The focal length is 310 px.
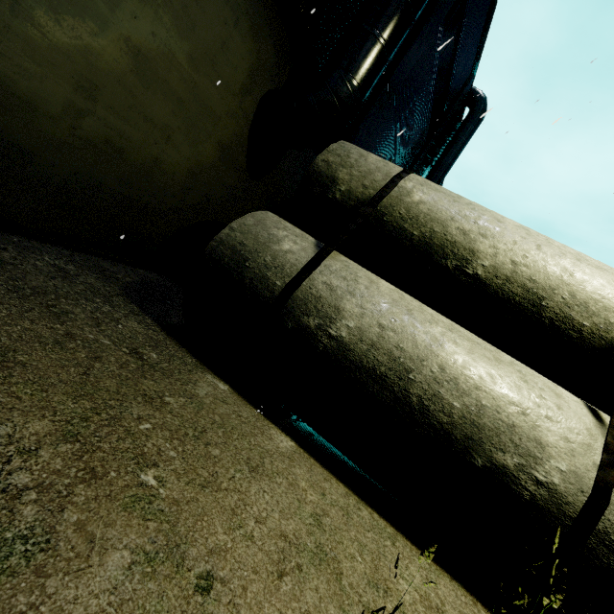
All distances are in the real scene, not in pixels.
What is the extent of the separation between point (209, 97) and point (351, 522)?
5.97 m

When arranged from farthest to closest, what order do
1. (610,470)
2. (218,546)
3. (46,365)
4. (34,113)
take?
(34,113) > (610,470) > (46,365) > (218,546)

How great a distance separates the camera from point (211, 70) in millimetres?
4703

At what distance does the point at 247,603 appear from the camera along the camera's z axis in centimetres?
146

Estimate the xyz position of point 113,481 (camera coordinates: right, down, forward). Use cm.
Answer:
(-102, 92, 162)

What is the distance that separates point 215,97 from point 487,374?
5.58m

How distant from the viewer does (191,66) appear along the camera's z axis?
443 centimetres

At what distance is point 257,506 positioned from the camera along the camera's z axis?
6.73 ft

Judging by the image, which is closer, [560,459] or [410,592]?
[410,592]

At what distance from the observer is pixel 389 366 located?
9.61ft

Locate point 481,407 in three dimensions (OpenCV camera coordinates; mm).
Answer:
(1550, 892, 2732)

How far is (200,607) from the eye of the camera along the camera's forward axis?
1.34 m

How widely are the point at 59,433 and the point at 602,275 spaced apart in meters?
5.19

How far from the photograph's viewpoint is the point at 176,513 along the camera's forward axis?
166 centimetres

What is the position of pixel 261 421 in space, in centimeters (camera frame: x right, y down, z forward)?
(-46, 115, 308)

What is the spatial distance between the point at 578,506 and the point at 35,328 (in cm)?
444

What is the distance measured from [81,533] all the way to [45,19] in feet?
14.8

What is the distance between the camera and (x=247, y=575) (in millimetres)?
1588

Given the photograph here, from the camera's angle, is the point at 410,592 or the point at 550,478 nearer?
the point at 410,592

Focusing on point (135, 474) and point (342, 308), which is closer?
point (135, 474)

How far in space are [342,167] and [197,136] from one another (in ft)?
8.57

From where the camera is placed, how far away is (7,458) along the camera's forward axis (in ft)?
4.65

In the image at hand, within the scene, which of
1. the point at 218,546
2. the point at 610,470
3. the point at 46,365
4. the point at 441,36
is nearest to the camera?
the point at 218,546
